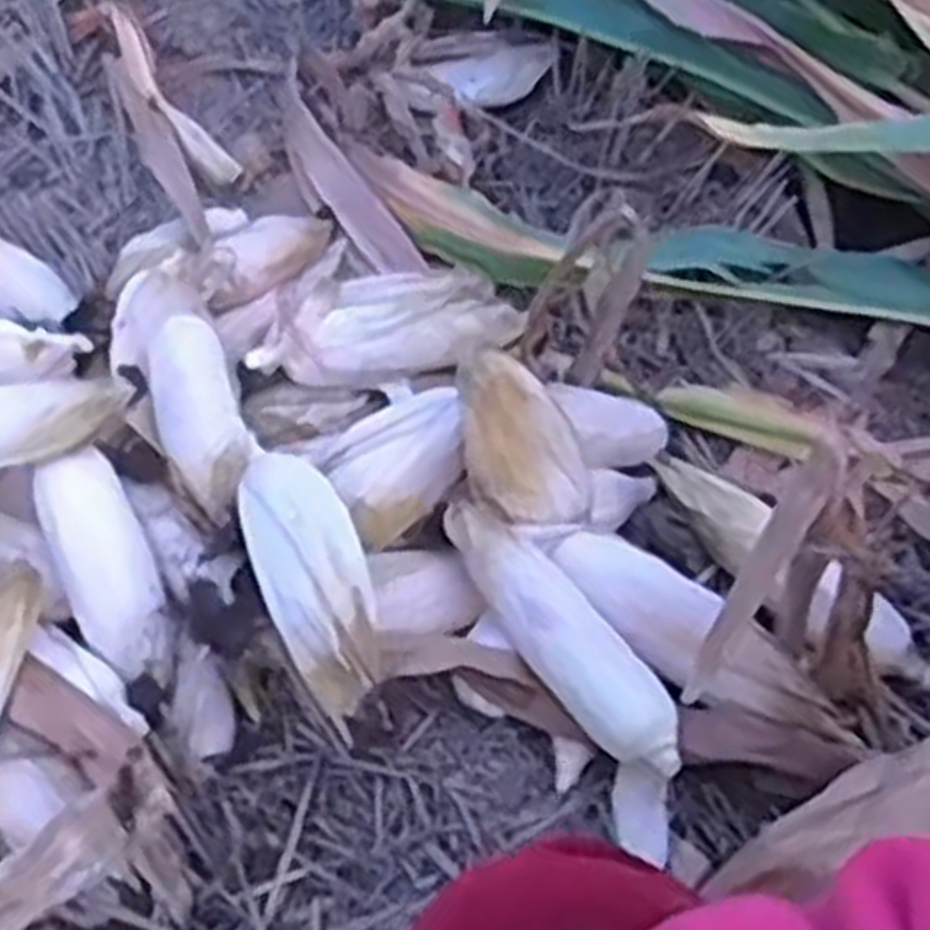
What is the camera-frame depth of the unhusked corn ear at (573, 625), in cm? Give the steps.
Opposite edges: (451, 505), (678, 771)
Real size parallel to the image plane ≈ 23.6 cm
Apparent size = √((678 − 451)² + (771 − 505)²) = 350 px
Focal length ≈ 1290 px
Depth = focal length × real size ÷ apparent size = 1290 × 23.6 ÷ 350 = 87.0 cm
